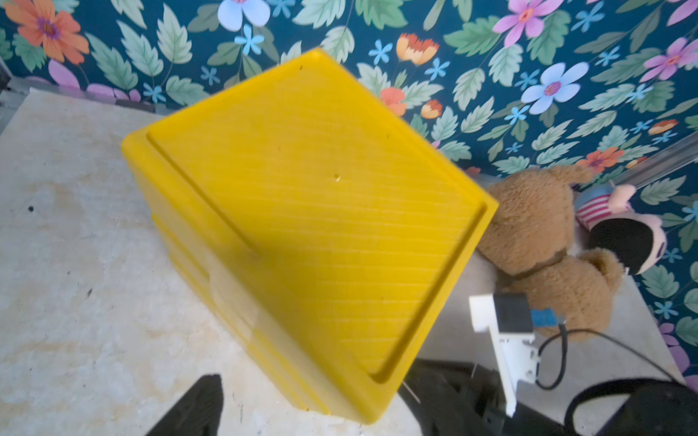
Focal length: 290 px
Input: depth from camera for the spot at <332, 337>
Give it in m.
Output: Roughly 0.146 metres from the viewpoint.
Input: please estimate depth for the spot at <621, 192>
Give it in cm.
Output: I'd estimate 59.1 centimetres.
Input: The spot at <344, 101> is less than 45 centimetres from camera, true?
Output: Yes
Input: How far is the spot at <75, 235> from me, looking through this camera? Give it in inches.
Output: 12.4 inches, roughly.
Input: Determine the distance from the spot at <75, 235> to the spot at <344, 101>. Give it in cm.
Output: Roughly 35.1 centimetres in a straight line.
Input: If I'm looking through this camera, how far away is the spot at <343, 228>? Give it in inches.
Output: 7.2 inches from the camera.
